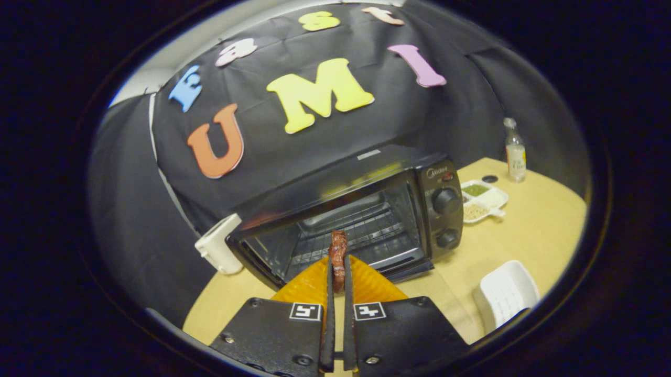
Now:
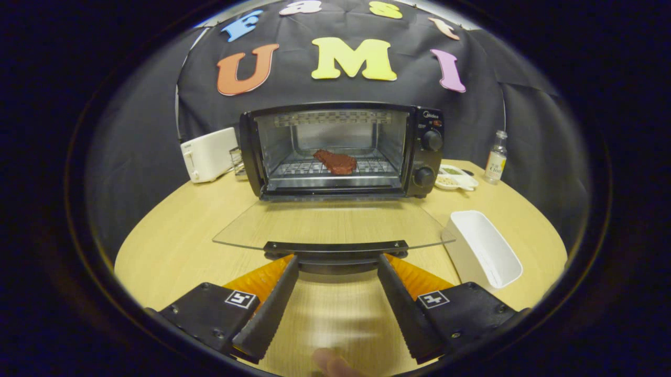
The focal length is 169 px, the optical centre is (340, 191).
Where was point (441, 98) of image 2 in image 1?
[429, 100]
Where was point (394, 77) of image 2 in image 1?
[371, 98]
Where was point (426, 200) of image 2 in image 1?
[457, 250]
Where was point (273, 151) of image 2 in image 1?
[279, 252]
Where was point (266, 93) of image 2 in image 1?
[250, 166]
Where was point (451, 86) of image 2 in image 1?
[430, 82]
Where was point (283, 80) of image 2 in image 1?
[261, 146]
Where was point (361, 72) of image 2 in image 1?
[335, 106]
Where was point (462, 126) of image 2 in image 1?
[461, 123]
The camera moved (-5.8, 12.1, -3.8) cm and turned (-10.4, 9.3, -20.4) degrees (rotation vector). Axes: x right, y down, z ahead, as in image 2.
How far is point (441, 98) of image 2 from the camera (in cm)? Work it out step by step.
Same point in image 1: (429, 100)
Lens distortion: too large to triangulate
Estimated depth ≈ 56.3 cm
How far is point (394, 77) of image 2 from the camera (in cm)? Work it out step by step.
Same point in image 1: (371, 98)
Lens distortion: too large to triangulate
Estimated depth ≈ 53.9 cm
